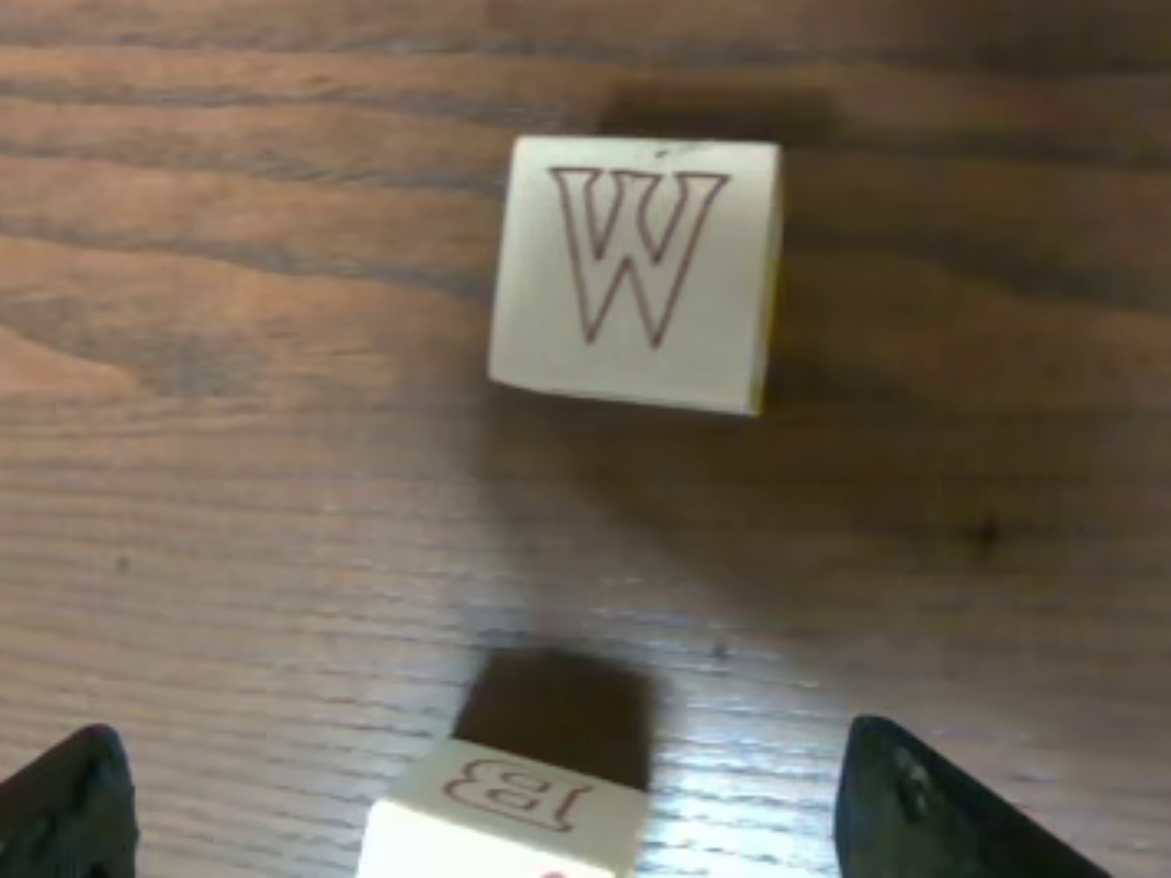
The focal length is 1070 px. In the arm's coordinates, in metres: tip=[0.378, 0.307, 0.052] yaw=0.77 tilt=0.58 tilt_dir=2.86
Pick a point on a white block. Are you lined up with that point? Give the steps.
White block: pixel (643, 215)
Where the gripper would land: (599, 696)
Offset right in the image ≈ 0.011 m
Offset up in the image ≈ 0.060 m
Image right, in the arm's axes = (cos(yaw), sin(yaw)) = (cos(0.77), sin(0.77)) = (0.718, 0.696)
Image up, in the arm's axes = (-sin(yaw), cos(yaw)) = (-0.696, 0.718)
Move = offset right · image right + offset up · image up = 0.011 · (0.718, 0.696) + 0.060 · (-0.696, 0.718) = (-0.034, 0.051) m
Target = tip + move = (0.378, 0.307) + (-0.034, 0.051) = (0.344, 0.358) m
Length of the move = √((-0.034)² + 0.051²) = 0.061 m
Lined up (within 0.02 m)? 0.061 ≥ 0.02, so no
